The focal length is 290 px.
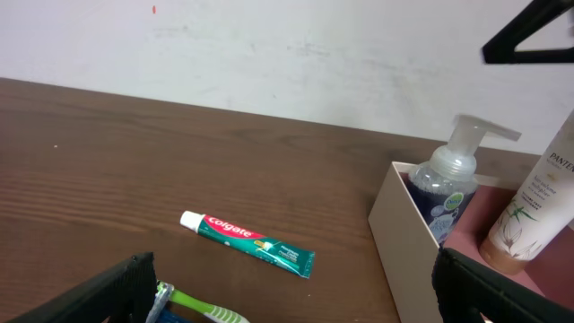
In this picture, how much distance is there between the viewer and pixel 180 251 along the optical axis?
0.958 ft

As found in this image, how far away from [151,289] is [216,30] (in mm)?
511

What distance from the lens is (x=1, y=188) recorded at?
1.052 ft

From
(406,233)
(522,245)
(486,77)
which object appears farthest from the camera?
(486,77)

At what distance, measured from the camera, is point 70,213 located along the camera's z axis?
30.8 centimetres

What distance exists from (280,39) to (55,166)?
0.396 m

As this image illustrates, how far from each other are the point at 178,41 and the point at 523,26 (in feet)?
1.628

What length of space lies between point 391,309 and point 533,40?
1.913ft

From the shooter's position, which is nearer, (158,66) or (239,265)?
(239,265)

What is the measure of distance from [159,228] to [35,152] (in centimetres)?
22.2

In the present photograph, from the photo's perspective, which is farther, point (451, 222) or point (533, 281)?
point (533, 281)

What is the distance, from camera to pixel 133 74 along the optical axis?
0.550 metres

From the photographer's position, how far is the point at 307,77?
0.570 meters

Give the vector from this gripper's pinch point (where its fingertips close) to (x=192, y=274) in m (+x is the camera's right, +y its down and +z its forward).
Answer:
(-0.090, 0.072, 0.178)

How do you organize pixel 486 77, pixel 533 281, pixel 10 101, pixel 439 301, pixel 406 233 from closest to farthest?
pixel 439 301
pixel 406 233
pixel 533 281
pixel 10 101
pixel 486 77

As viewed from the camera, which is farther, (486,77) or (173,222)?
(486,77)

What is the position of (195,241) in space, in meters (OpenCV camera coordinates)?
(-0.099, 0.084, 0.306)

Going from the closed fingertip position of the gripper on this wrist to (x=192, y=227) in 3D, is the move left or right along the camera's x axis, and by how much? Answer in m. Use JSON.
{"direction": "left", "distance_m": 0.102}

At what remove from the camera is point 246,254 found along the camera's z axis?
0.996 ft

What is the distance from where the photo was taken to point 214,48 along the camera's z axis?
53.1 cm

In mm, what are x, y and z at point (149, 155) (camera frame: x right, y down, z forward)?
(-203, -9, 421)

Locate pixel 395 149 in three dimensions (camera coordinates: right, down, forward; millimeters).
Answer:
(213, -26, 582)

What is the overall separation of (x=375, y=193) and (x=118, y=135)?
405 millimetres

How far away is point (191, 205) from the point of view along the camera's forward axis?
34.9cm

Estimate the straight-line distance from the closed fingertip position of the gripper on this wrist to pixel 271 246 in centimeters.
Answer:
21.2

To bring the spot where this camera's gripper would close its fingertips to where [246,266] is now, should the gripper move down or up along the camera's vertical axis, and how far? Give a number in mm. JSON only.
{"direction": "down", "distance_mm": 70}

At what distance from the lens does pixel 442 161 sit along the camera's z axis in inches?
11.42
